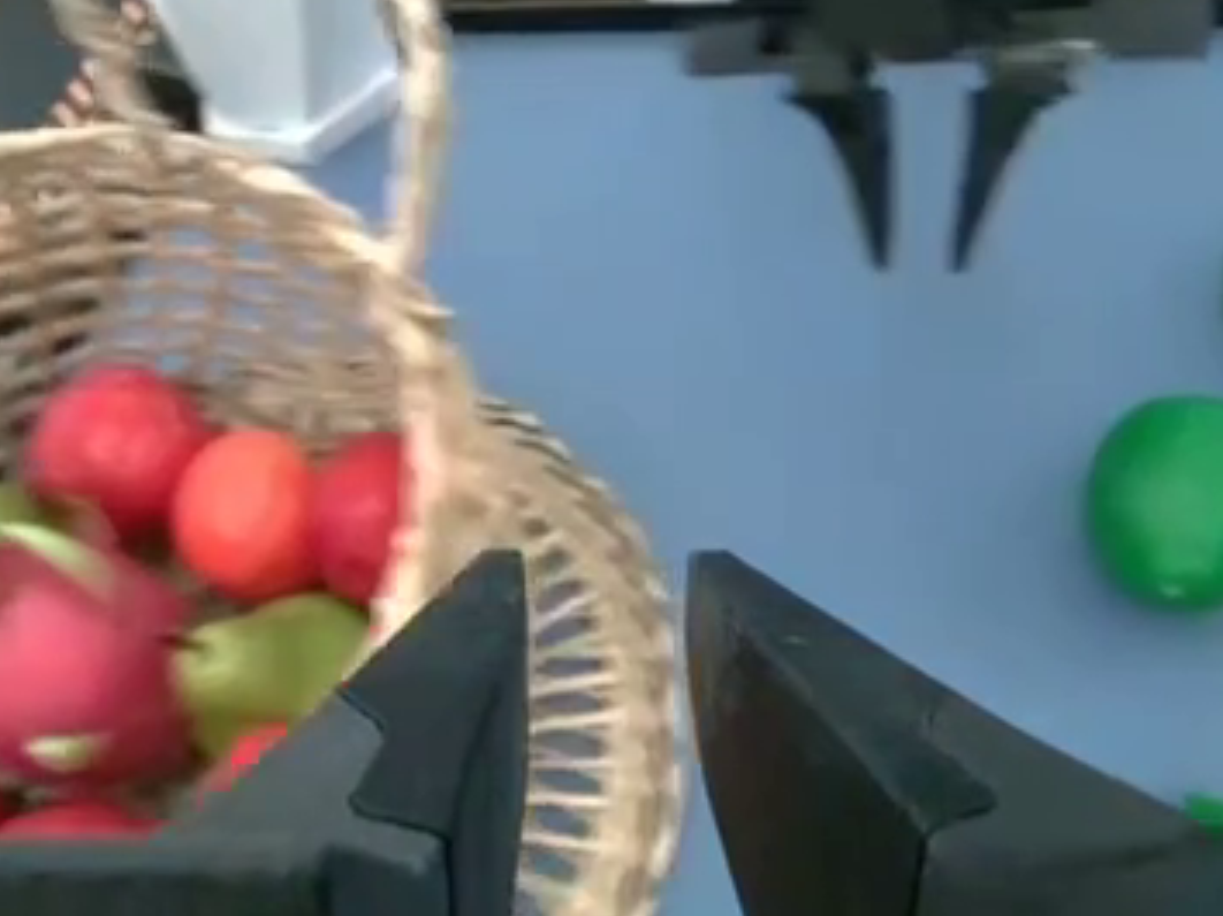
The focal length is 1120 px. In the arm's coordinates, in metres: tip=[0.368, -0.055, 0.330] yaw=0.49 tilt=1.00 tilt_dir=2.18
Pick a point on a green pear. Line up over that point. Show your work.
Green pear: at (274, 665)
Going straight down, the gripper lands: below the image
Gap right in the image ~ -0.143 m
Gap up in the image ~ 0.109 m
Image right, in the arm's axes = (cos(yaw), sin(yaw)) = (cos(0.49), sin(0.49)) = (0.882, 0.471)
Image up, in the arm's axes = (-sin(yaw), cos(yaw)) = (-0.471, 0.882)
Move = gap right * image right + gap up * image up = -0.143 * (0.882, 0.471) + 0.109 * (-0.471, 0.882) = (-0.177, 0.029) m
Goal = tip + move = (0.368, -0.055) + (-0.177, 0.029) = (0.191, -0.026) m
Distance to move = sqrt((-0.177)**2 + 0.029**2) = 0.179 m
Lined up already (within 0.02 m)? 0.179 >= 0.02, so no
